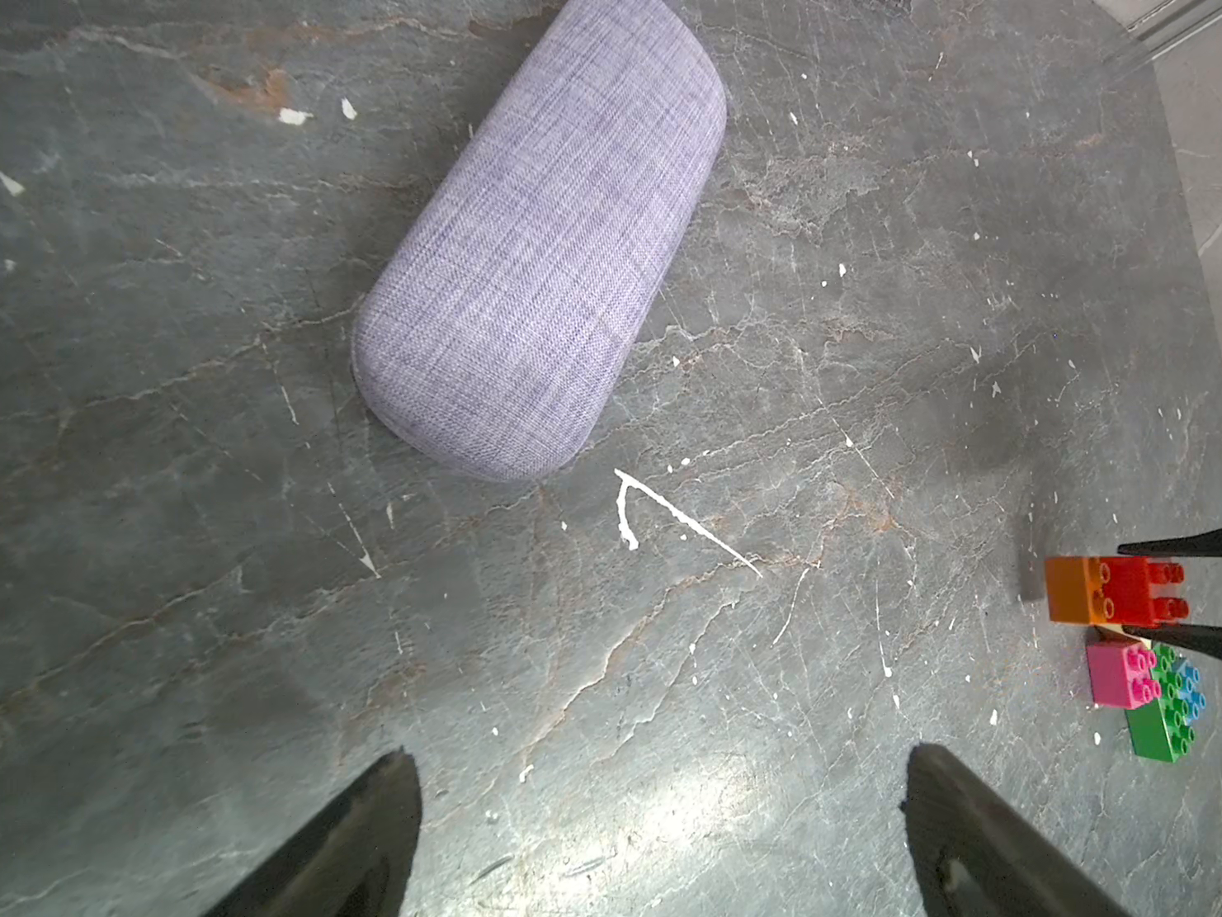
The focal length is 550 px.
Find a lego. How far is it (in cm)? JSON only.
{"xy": [1124, 662], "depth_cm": 32.0}
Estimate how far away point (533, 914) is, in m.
0.150
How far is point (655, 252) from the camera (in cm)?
15.7
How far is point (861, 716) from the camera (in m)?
0.225
